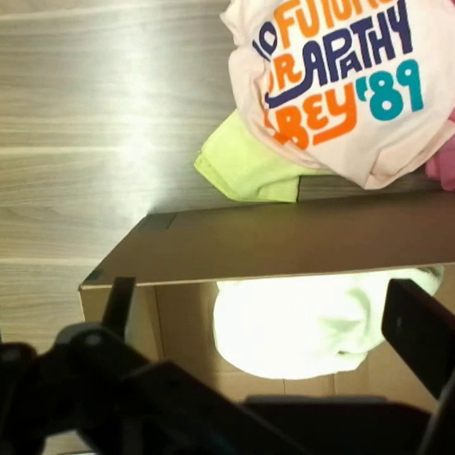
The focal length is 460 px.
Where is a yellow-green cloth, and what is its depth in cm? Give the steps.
Position in the image: (246, 171)
Opposite edges: (208, 138), (296, 195)
Span in pixels = √((296 - 208)² + (195 - 138)²) = 105 px
Physical span ≈ 13.5 cm
Depth = focal length × physical span / span in pixels = 460 × 13.5 / 105 = 59.1 cm
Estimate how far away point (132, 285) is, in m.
0.14
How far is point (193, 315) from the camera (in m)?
0.67
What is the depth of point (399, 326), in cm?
15.1
